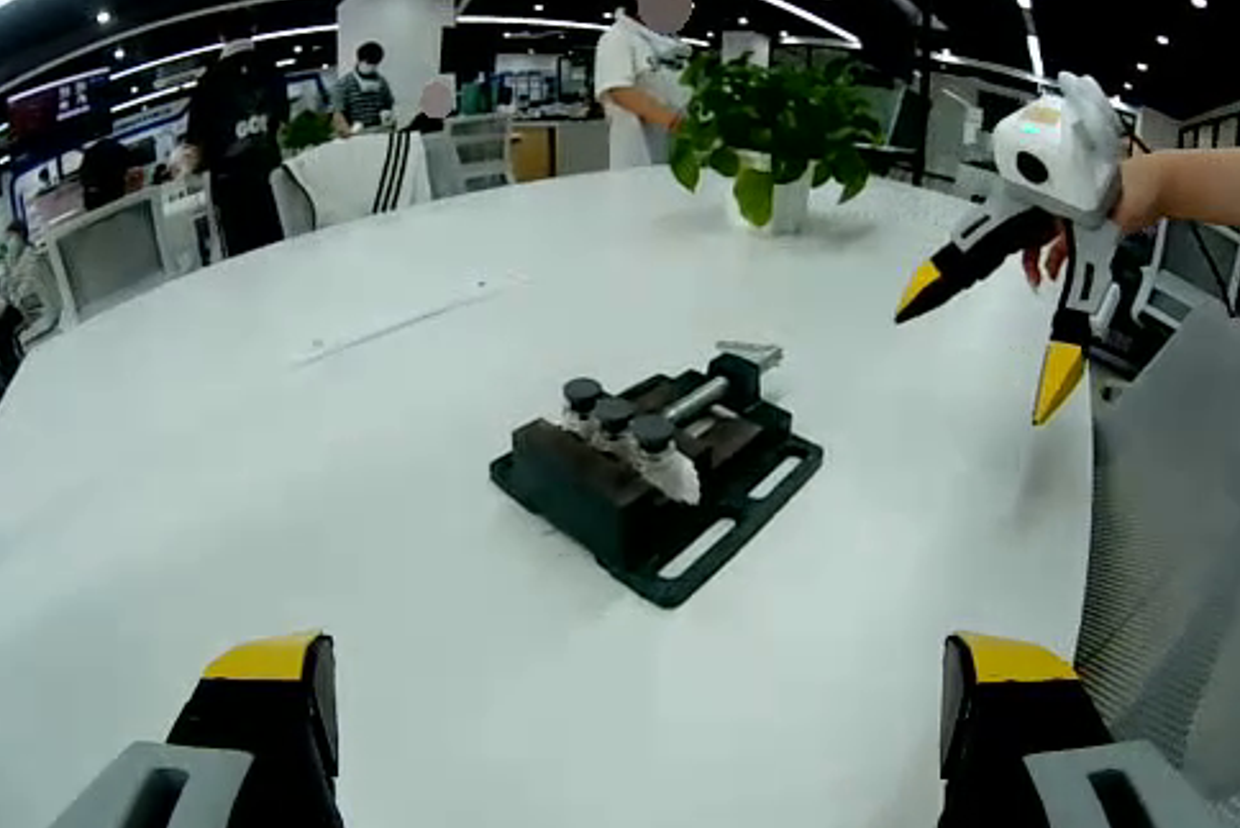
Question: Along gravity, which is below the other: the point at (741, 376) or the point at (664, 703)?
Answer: the point at (664, 703)

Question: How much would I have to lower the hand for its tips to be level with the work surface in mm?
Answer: about 84mm

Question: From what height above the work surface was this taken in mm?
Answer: about 195mm

